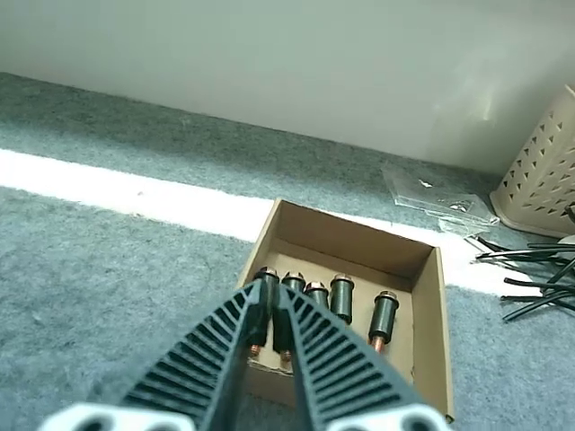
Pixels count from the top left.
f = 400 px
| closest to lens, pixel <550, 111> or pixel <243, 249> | pixel <243, 249> |
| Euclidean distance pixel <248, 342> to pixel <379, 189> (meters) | 0.399 |
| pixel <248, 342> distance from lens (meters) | 0.113 |
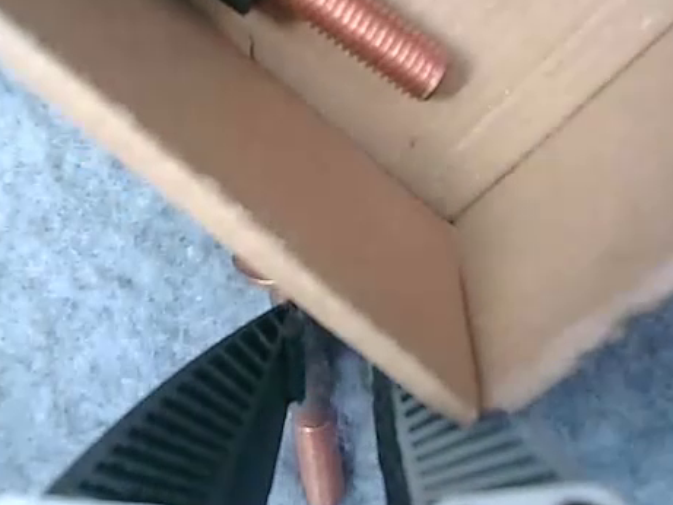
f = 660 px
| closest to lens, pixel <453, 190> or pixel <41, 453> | pixel <453, 190> |
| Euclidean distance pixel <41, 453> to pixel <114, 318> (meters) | 0.043 |
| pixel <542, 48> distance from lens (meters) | 0.109 |
